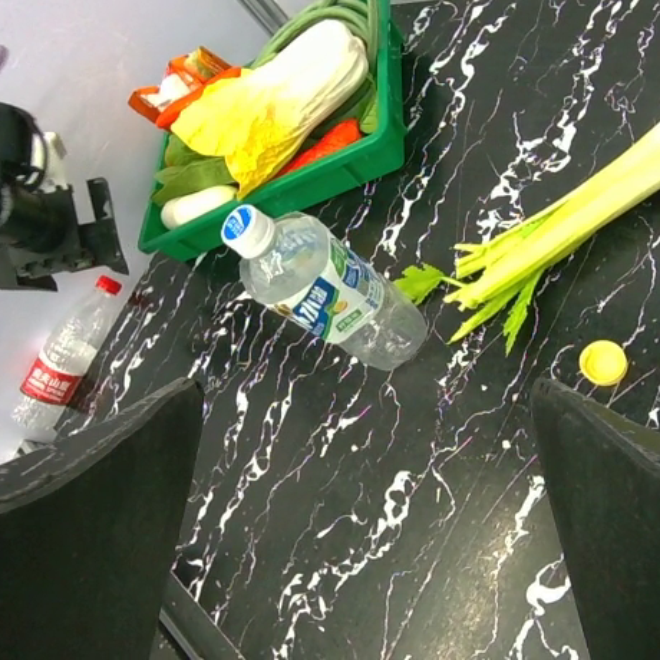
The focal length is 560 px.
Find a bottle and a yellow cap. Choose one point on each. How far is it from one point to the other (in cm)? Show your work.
Bottle: pixel (299, 271), depth ≈ 37.3 cm
Yellow cap: pixel (604, 365), depth ≈ 38.8 cm
Gap in the image plane ≈ 21.9 cm
Depth gap = 38.8 - 37.3 = 1.5 cm
Distance = sqrt(gap in the image plane^2 + depth gap^2) = sqrt(21.9^2 + 1.5^2) = 22.0 cm
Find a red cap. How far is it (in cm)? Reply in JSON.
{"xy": [104, 283], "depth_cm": 78.1}
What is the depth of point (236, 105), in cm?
55.8
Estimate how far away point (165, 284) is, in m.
0.758
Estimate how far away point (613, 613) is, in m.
0.098
